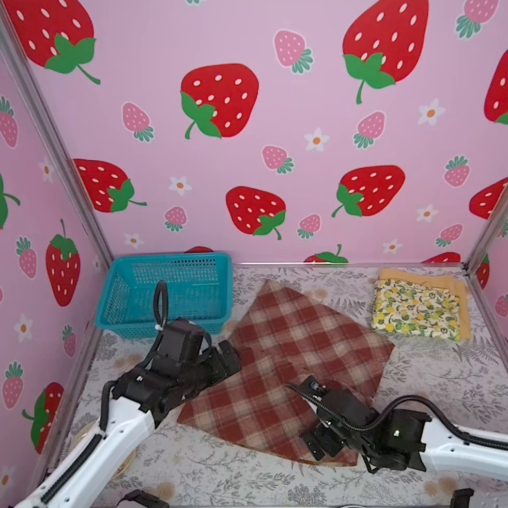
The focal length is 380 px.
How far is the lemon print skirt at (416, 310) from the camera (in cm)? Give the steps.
True size ≈ 24.5 cm
Endpoints: (373, 303), (460, 316)
Size in pixels = √((460 - 373)² + (316 - 303)²) = 88 px
Depth = focal length × true size / size in pixels = 380 × 24.5 / 88 = 105.8 cm
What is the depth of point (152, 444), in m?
0.872
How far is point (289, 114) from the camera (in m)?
0.917
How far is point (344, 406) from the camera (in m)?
0.583
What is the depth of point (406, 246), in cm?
122.2
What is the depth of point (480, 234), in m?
1.186
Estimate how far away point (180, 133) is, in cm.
94.4
